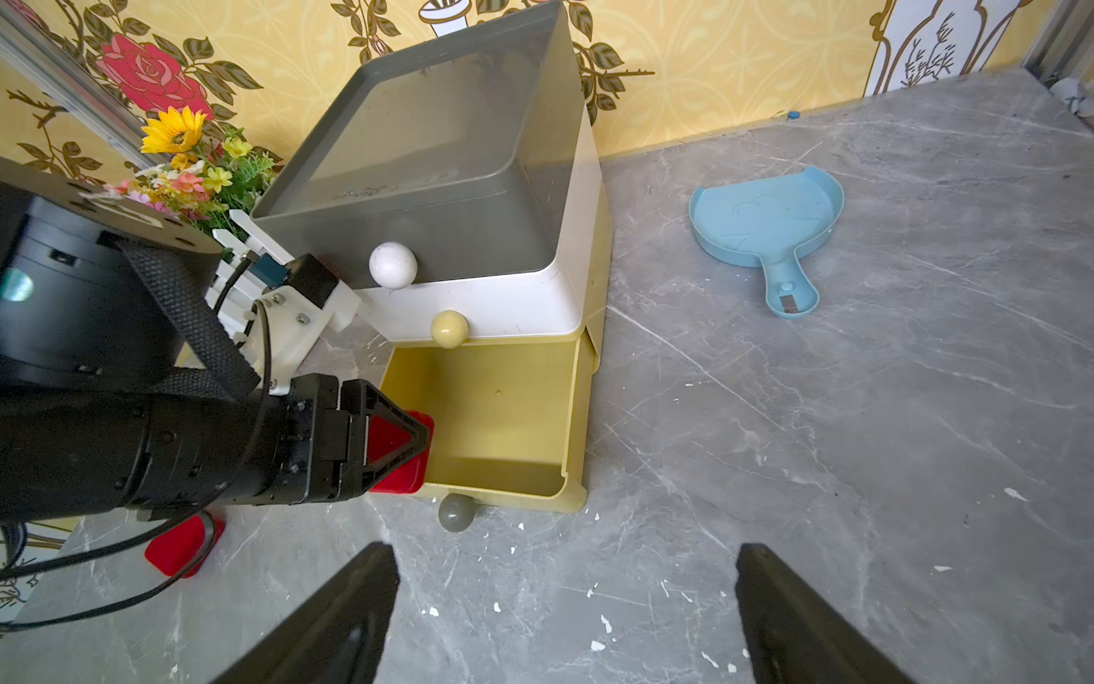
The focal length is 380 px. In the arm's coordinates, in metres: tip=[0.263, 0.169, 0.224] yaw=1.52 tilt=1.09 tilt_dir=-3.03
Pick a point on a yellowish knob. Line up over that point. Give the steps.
Yellowish knob: pixel (450, 324)
Spot straight below the gripper: (647, 606)
Offset right in the image ~ -0.120 m
Offset up in the image ~ 0.169 m
Image right, in the arm's axes = (cos(yaw), sin(yaw)) = (cos(1.52), sin(1.52)) = (0.051, 0.999)
Image up, in the arm's axes = (-sin(yaw), cos(yaw)) = (-0.999, 0.051)
Move = offset right * image right + offset up * image up = -0.120 * (0.051, 0.999) + 0.169 * (-0.999, 0.051) = (-0.175, -0.111) m
Goal = tip + move = (0.263, 0.169) + (-0.175, -0.111) = (0.088, 0.058) m
Distance to move = sqrt((-0.175)**2 + (-0.111)**2) = 0.207 m
Lined up already (within 0.02 m)? 0.207 >= 0.02, so no
